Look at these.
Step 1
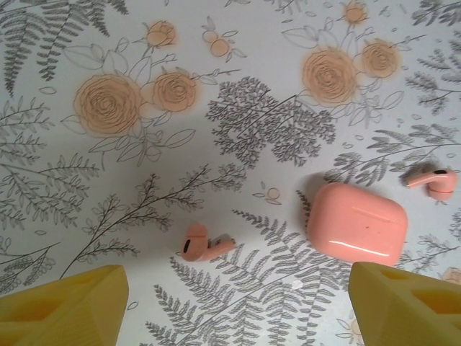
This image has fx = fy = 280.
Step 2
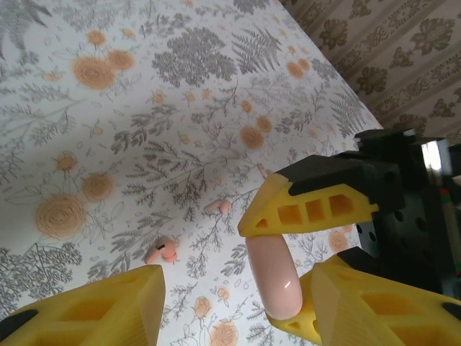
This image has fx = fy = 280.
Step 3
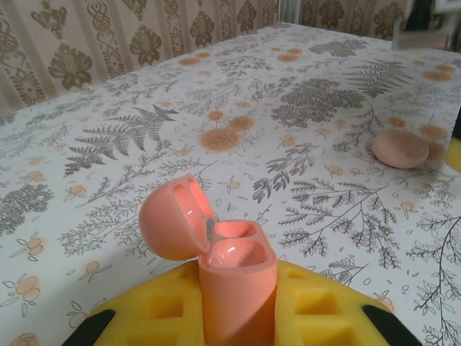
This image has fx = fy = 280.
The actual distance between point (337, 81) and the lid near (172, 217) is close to 43.3 centimeters.
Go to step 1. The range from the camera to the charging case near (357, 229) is 16.1 centimeters.
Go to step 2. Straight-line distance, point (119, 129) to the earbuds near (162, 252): 14.7 centimeters.
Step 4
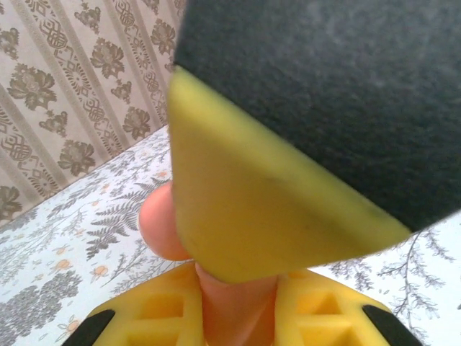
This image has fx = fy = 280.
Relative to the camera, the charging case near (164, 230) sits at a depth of 6.7 centimeters.
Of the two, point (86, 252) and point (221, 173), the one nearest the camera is point (221, 173).
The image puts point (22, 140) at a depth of 45.5 centimeters.
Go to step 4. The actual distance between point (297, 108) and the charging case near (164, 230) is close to 4.7 centimeters.
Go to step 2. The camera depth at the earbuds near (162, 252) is 27.7 centimeters.
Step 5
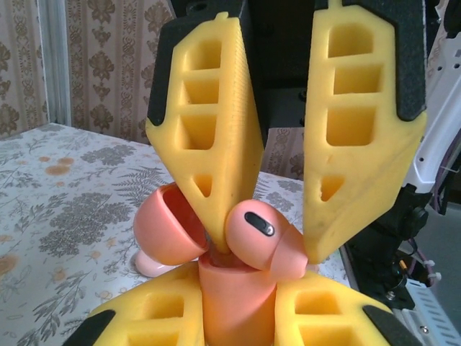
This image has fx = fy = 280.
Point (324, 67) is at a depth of 6.8 centimeters.
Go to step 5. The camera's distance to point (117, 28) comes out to 67.4 centimeters.
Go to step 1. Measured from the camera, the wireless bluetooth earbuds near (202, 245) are 16.3 centimeters away.
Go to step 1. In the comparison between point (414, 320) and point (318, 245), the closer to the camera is point (414, 320).
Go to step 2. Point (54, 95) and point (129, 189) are 12.8 centimeters apart.
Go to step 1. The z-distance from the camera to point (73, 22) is 17.6 centimeters.
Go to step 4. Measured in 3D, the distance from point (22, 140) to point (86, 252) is 25.2 centimeters.
